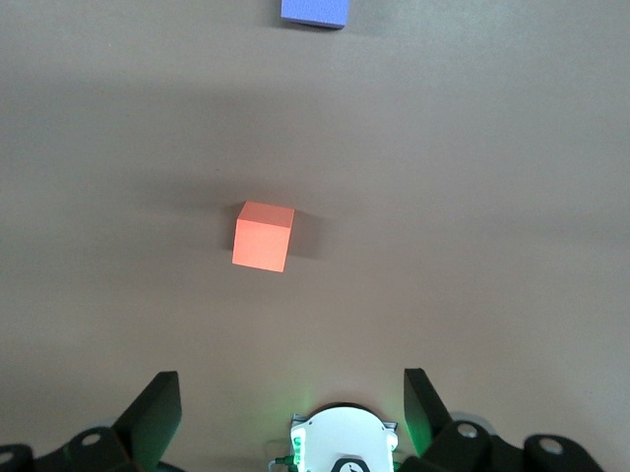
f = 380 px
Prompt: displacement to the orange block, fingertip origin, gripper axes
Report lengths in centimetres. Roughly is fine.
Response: 5 left, then 4 up, then 28 forward

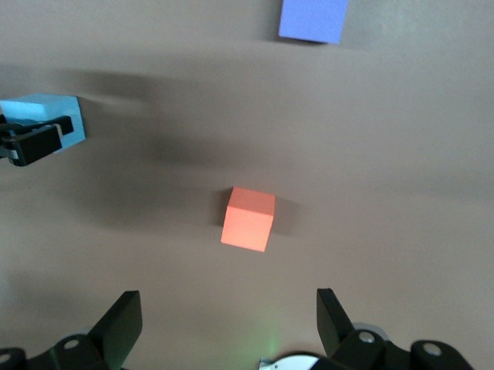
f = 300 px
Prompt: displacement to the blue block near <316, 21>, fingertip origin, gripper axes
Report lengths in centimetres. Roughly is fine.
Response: 8 right, then 20 up, then 14 forward

